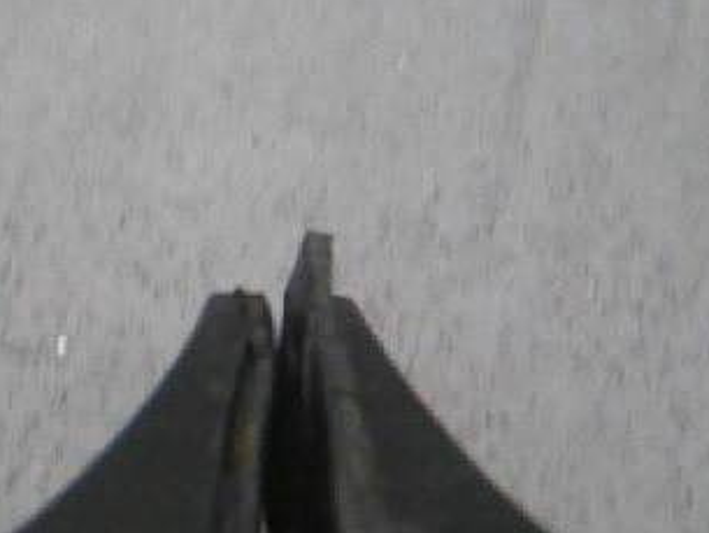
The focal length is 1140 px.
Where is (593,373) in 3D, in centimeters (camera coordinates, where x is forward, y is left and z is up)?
(26.1, -5.3, -2.3)

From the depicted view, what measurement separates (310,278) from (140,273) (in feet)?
0.530

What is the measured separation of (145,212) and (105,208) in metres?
0.011

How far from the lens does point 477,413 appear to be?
0.246 metres

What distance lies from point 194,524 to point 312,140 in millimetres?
276

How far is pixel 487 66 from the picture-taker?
408 mm

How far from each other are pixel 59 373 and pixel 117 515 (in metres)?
0.172

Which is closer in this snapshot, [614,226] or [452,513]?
[452,513]

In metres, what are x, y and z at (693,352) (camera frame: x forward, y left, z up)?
(0.272, -0.077, -0.019)

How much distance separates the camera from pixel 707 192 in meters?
0.342

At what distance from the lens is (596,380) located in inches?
10.23

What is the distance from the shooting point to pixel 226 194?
0.313 metres

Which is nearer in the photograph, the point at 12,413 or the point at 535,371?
the point at 12,413

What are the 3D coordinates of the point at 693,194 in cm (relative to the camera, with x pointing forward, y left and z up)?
(34.0, -9.9, 2.1)

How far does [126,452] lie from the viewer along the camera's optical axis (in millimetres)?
87

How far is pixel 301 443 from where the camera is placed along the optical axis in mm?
106

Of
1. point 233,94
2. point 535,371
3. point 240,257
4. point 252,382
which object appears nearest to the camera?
point 252,382

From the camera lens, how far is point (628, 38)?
0.447 m

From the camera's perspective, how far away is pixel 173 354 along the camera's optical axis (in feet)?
0.826

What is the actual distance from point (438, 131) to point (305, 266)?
240 millimetres

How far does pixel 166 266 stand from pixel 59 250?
0.027m

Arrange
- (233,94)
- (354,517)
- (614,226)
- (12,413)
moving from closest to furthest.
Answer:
(354,517) → (12,413) → (614,226) → (233,94)

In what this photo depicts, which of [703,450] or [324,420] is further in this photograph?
[703,450]
